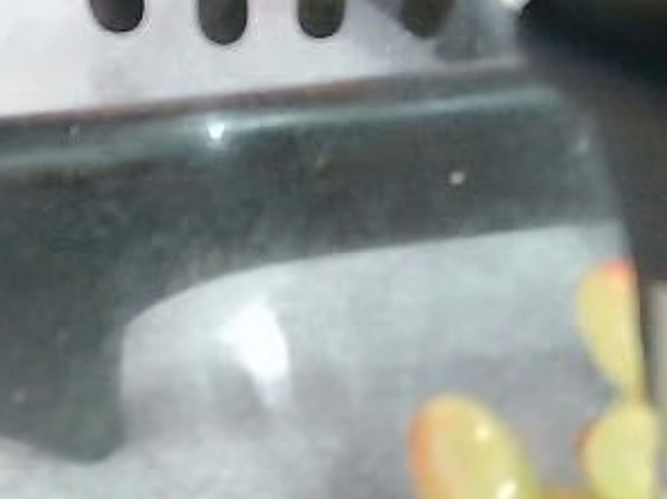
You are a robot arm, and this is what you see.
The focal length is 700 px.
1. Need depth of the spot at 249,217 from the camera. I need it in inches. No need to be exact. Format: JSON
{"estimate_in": 9}
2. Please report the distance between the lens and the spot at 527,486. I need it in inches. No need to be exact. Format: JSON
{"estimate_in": 5}
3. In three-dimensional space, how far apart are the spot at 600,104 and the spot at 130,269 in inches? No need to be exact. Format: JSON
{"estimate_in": 8}
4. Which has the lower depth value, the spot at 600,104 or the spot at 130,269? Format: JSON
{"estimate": "spot at 600,104"}
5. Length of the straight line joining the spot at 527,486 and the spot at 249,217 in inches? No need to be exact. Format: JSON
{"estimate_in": 5}
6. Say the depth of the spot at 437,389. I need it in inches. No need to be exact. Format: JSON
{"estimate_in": 8}
